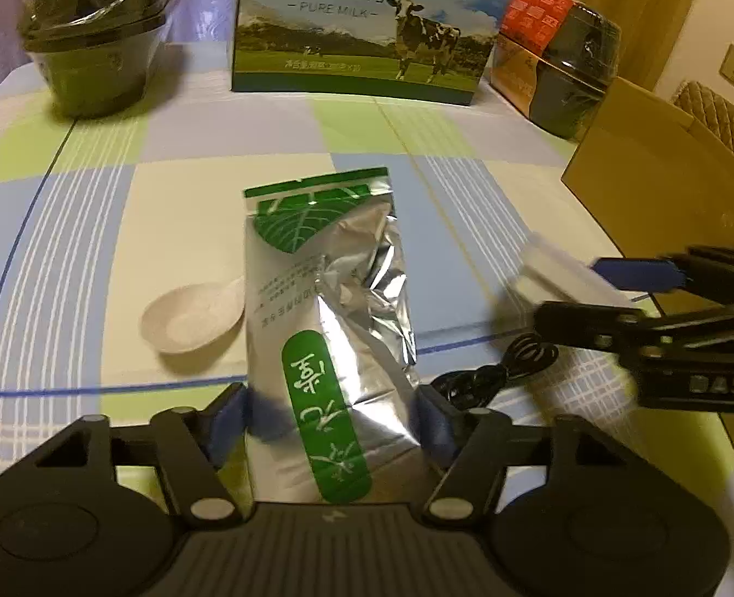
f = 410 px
depth diff the point at <257, 95> - the open cardboard box at <669, 181> (centimeters) = 7.8
distance between the open cardboard box at <669, 181> and the night light at <554, 274> (centimeters) = 20.9
camera-to-white spoon at <193, 317> distance (centimeters) = 17.8
lens-to-point at <232, 204> distance (centimeters) = 23.9
which nearer the blue milk carton box at <368, 22> vs the night light at <554, 274> = night light
deeper object, the point at <165, 208> vs the point at <658, 358> = point at <165, 208>
the point at <647, 230> distance from viewpoint (centimeters) = 28.9
